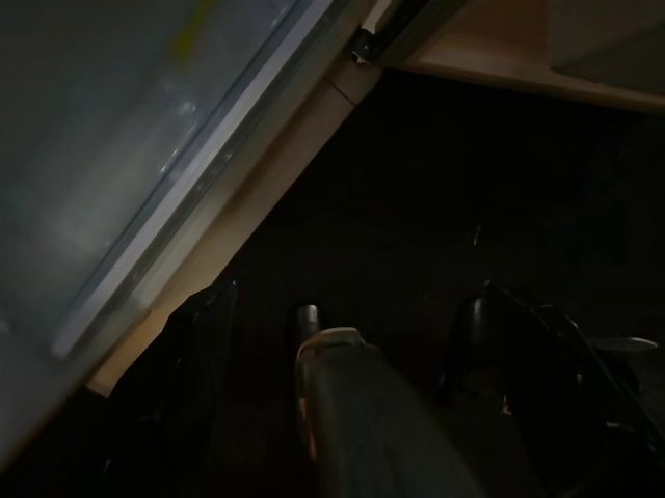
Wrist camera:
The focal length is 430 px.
Operator: How far does the camera sit from the spot at pixel <267, 292>?
A) 17.1in B) 37.3in C) 25.3in
Robot: C
Operator: How much is the distance from the spot at pixel <237, 215> to the spot at pixel <230, 237>?
A) 2.7in B) 1.4in C) 10.3in D) 5.3in
Robot: B
Operator: I want to know how far the spot at pixel <237, 215> is from the camera.
A) 15.9in B) 38.3in C) 24.7in
Robot: C
Operator: What's the range from the camera to the spot at pixel <306, 123>?
A) 60.3in B) 24.4in C) 38.4in D) 15.5in
Robot: B
Operator: Has the spot at pixel <186, 199> got more than 8in of space between it and the camera?
A) Yes B) No
Robot: A
Operator: What is the depth value of the spot at pixel <277, 217>?
A) 51.2in B) 213.9in C) 104.6in D) 25.0in
Robot: D
Operator: Find the distance between the spot at pixel <311, 256> and the camera.
A) 25.6in B) 14.3in C) 82.9in D) 46.1in
Robot: A
